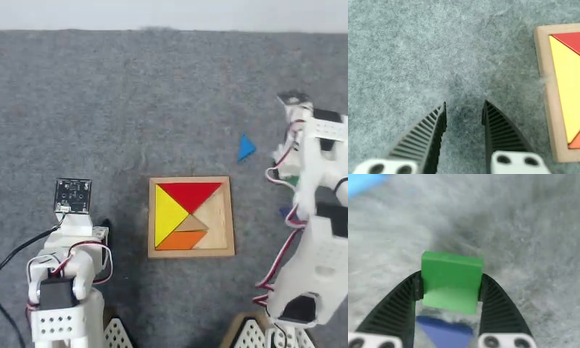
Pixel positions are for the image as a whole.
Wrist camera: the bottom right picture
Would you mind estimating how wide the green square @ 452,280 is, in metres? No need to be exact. About 0.04 m, judging by the image.
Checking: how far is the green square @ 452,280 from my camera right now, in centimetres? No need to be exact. 11 cm.
